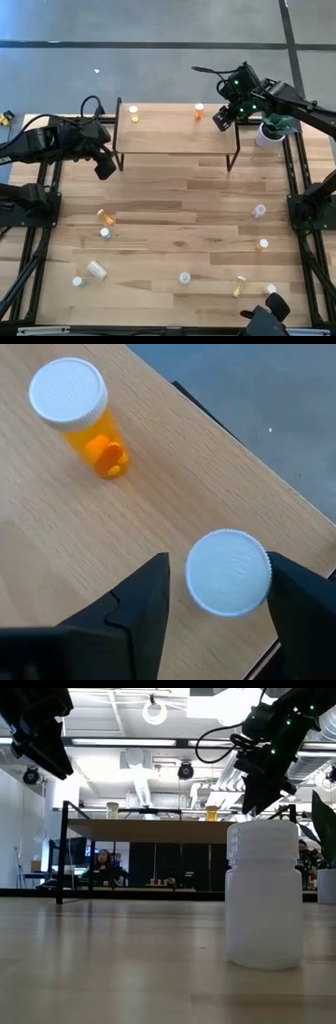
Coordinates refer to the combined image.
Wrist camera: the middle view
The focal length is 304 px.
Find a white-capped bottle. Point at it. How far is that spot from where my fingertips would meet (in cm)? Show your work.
Where the fingertips would meet: at (221, 564), depth ~ 10.9 cm
White-capped bottle: at (228, 572), depth ~ 9.0 cm
Ahead = object depth - fingertip depth = 9.0 - 10.9 = -1.9 cm
Right of the fingertips ~ 0.0 cm
Down from the fingertips ~ 0.0 cm
Total distance = sqrt(ahead**2 + right**2 + down**2) = sqrt((-1.9)**2 + 0.0**2 + 0.0**2) = 1.9 cm
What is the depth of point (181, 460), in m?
0.17
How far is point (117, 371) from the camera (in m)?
0.18
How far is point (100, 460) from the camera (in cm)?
14.4
